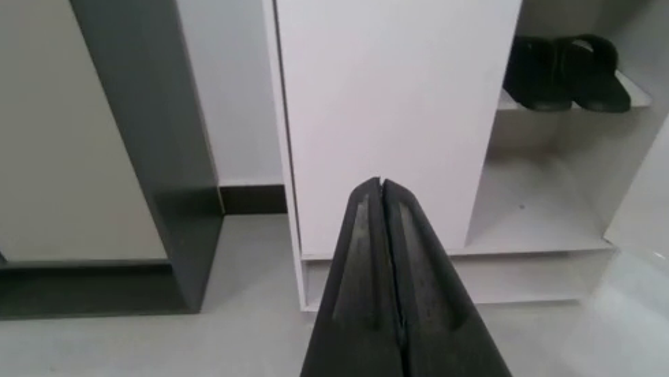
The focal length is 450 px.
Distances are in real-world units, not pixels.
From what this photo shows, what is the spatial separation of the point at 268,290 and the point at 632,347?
59.5 centimetres

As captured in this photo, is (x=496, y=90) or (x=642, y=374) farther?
(x=642, y=374)

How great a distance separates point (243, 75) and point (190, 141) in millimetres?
141

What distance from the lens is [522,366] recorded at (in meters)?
0.643

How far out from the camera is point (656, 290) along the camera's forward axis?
0.731 metres

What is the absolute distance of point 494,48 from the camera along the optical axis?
1.520ft

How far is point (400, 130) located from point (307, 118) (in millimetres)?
109

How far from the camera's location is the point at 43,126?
513 millimetres

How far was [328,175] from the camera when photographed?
0.557 meters

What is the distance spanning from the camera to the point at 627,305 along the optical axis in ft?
2.342

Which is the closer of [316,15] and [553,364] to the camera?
[316,15]

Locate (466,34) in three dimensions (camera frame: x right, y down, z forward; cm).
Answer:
(13.5, -15.6, 45.6)

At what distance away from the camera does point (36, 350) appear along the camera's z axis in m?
0.676

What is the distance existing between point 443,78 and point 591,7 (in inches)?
15.41

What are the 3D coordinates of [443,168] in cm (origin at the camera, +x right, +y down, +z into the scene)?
(13.7, -2.4, 55.4)

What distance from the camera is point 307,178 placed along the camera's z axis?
560mm

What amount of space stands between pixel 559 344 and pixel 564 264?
0.134 metres

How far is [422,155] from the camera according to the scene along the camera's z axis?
0.541m

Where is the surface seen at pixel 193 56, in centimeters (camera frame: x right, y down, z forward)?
(-23.0, -21.4, 74.1)

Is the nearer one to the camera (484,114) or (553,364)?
(484,114)

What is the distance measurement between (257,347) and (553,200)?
0.532m
